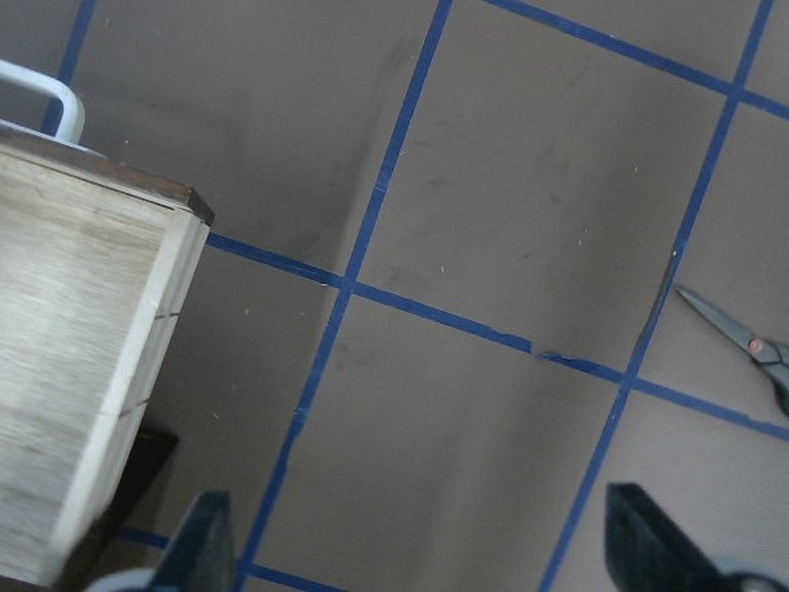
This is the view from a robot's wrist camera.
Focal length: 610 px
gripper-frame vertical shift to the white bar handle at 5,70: up by 14.8 cm
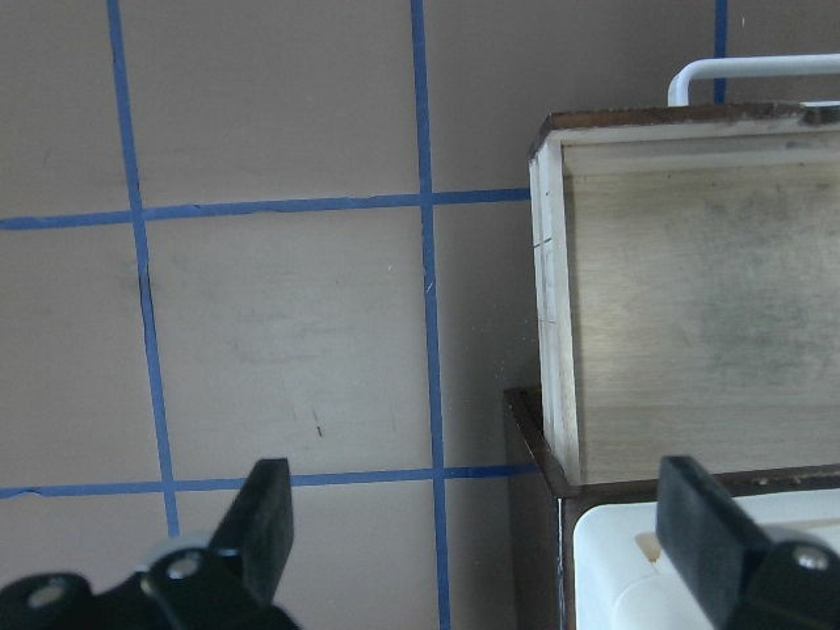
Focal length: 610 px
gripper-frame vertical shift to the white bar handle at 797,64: up by 14.0 cm
